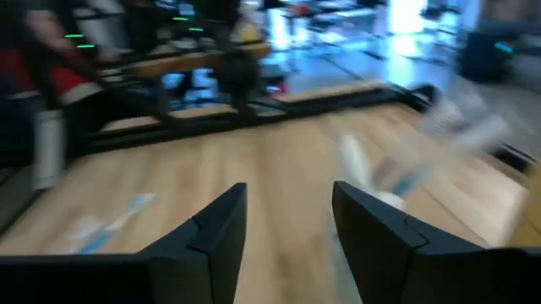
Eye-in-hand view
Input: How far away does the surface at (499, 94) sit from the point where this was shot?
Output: Roughly 247 cm.
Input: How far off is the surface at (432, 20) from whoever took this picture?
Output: Roughly 375 cm.
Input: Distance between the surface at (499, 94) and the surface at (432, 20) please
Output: Roughly 182 cm.
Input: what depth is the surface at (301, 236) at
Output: Roughly 32 cm.
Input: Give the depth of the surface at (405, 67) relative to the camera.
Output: Roughly 340 cm.
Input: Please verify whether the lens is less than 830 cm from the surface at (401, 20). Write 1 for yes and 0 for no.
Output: 1
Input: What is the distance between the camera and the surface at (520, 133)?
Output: Roughly 191 cm.
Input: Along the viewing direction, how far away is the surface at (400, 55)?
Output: Roughly 377 cm.
